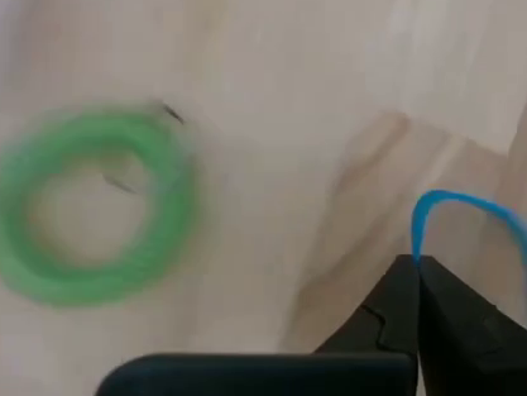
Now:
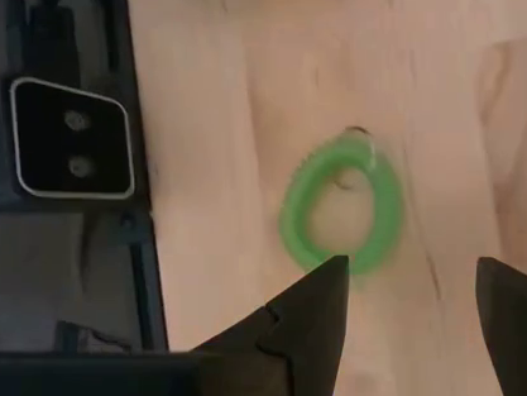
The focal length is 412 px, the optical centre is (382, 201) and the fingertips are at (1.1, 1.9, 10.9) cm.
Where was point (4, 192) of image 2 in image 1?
out of view
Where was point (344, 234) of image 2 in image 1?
[85, 239]
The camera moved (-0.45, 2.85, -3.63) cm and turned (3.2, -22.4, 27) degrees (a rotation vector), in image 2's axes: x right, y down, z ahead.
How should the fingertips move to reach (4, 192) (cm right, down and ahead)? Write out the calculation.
Same point in image 1: out of view, so can't triangulate
Estimated depth ≈ 13.9 cm
Right of the camera = (x − centre x) × depth / focal length = (4 − 382) × 13.9 / 412 = -12.8 cm
Down from the camera = (y − centre y) × depth / focal length = (192 − 201) × 13.9 / 412 = -0.3 cm
Offset = (right, down, depth) − fingertips = (-12.8, -0.3, 13.9) − (1.1, 1.9, 10.9) = (-13.9, -2.2, 3.0) cm
Between the fingers? no
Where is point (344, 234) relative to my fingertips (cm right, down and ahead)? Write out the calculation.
Same point in image 1: (85, 239)
Lens distortion: small
Corrected for the turn = (85, 239) rotated by (-3.2, 22.4, -27) degrees = (322, 332)
Disparity in y = 332 − 234 = 98 px
Pixels from centre = 332 − 201 = 131 px
Depth = (focal length × move down − pixels from centre × move ahead) / disparity = (412 × 2.85 − 131 × (-3.63)) / 98 = (1174.2 − (-475.53)) / 98 = 1649.73 / 98 = 16.8 cm
Right of the camera = (x − centre x) × depth / focal length = (344 − 382) × 16.8 / 412 = -1.5 cm
Down from the camera = (y − centre y) × depth / focal length = (234 − 201) × 16.8 / 412 = 1.3 cm
Offset = (right, down, depth) − fingertips = (-1.5, 1.3, 16.8) − (1.1, 1.9, 10.9) = (-2.6, -0.6, 5.9) cm
Between the fingers? no
